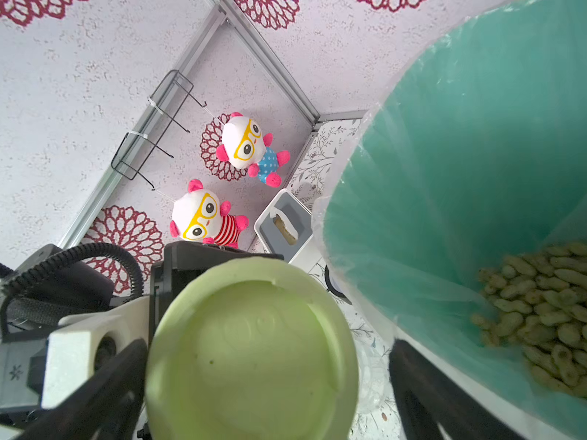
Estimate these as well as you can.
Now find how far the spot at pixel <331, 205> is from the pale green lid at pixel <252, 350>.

They're about 13cm apart.

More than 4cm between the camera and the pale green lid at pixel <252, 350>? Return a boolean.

True

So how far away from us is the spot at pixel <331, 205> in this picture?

I'd estimate 20cm.

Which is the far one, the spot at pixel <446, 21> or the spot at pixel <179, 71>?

The spot at pixel <179, 71>.

